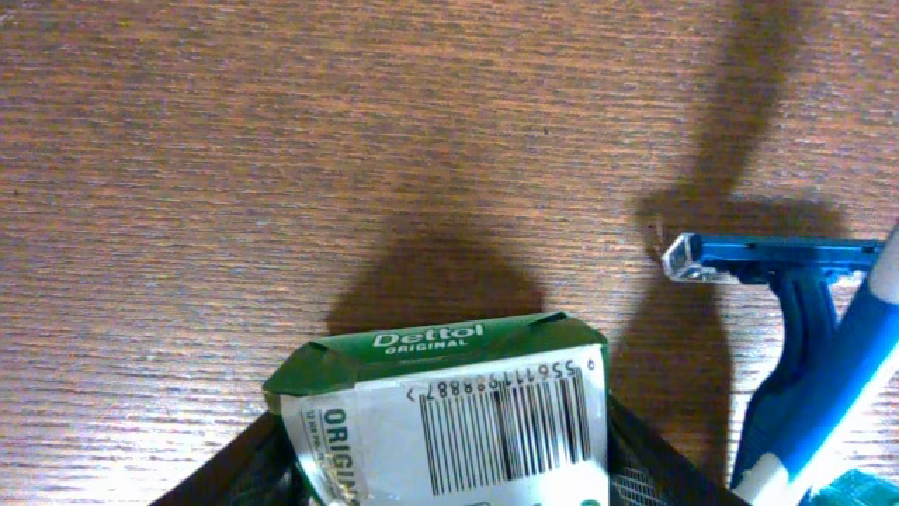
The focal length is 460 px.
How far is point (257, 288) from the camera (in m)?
0.097
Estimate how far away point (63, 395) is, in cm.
10.0
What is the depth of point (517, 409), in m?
0.069
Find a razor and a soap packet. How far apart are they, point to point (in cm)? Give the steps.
Razor: pixel (787, 274), depth ≈ 8.1 cm
Soap packet: pixel (450, 409), depth ≈ 7.0 cm
Difference across the image ≈ 6.4 cm
Depth difference = 8.1 - 7.0 = 1.1 cm
Straight-line distance = √(difference across the image² + depth difference²) = √(6.4² + 1.1²) = 6.5 cm
